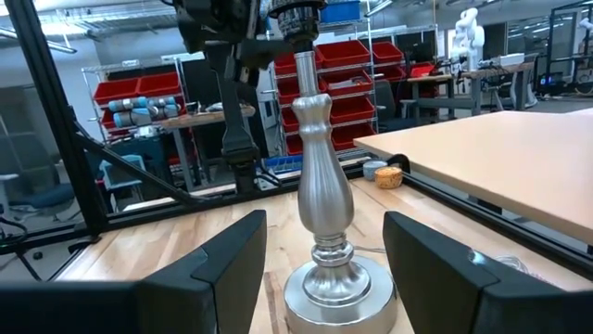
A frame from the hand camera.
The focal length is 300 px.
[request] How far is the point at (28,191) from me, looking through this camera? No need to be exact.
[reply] 273 centimetres
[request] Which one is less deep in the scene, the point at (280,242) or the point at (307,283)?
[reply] the point at (307,283)
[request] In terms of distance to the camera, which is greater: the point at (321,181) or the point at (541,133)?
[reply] the point at (541,133)
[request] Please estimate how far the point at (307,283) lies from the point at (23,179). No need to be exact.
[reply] 345 centimetres
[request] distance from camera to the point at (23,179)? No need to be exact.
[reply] 271 centimetres
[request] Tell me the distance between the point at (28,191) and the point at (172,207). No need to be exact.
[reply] 294 centimetres
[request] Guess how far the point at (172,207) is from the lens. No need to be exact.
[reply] 74 centimetres
